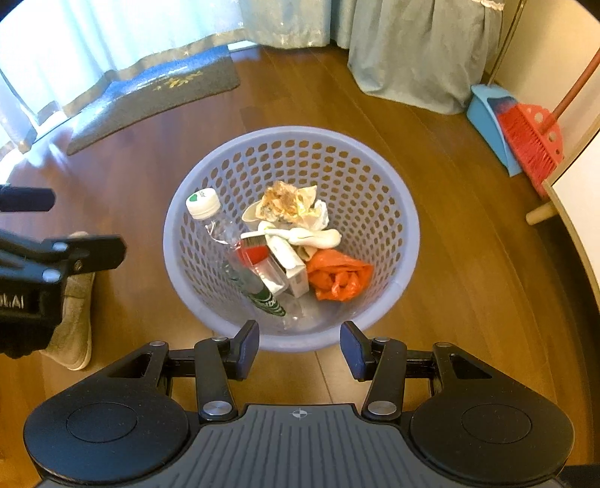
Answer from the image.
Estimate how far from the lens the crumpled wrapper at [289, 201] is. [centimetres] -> About 33.1 centimetres
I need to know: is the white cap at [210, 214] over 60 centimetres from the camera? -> Nope
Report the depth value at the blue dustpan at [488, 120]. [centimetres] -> About 52.2 centimetres
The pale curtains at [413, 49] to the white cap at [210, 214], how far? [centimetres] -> About 67.4 centimetres
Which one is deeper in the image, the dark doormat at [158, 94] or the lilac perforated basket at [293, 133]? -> The dark doormat
